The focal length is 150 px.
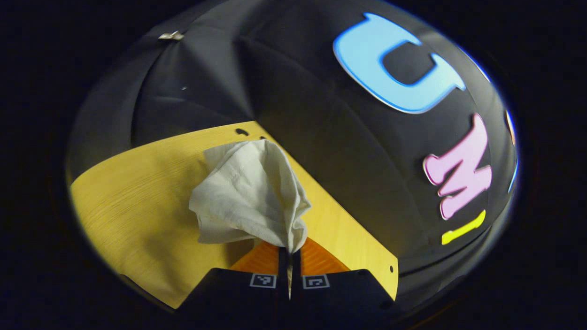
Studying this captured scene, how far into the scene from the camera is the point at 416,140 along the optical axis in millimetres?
267

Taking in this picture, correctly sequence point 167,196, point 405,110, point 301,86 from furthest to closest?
point 301,86 → point 405,110 → point 167,196

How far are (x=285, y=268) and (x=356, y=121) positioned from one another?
35.7 centimetres

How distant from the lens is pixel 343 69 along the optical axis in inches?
10.82

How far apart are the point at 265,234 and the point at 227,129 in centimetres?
38.0

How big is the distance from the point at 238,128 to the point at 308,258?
44.6cm

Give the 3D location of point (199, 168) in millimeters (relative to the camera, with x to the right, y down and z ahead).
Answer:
(-178, 6, 245)

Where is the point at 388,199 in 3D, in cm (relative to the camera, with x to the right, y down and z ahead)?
(28.2, 11.3, 37.3)

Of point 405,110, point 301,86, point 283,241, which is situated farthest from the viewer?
point 301,86

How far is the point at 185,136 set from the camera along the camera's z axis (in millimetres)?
266

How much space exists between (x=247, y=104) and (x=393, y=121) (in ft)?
1.53

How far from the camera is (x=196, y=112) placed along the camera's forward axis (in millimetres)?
432

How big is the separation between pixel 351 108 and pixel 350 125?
0.160 ft

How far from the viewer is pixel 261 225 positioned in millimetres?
109

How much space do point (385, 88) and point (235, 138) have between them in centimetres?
40.8

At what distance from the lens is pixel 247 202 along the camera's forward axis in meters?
0.12

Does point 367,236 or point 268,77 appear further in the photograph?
point 367,236

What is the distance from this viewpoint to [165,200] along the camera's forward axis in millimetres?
158

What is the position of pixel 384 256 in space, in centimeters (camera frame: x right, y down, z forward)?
(40.3, 45.0, 44.8)

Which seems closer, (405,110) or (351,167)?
(405,110)

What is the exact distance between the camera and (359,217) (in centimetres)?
47.6

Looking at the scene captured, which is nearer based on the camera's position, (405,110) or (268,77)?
(405,110)

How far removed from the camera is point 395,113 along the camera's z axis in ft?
0.89
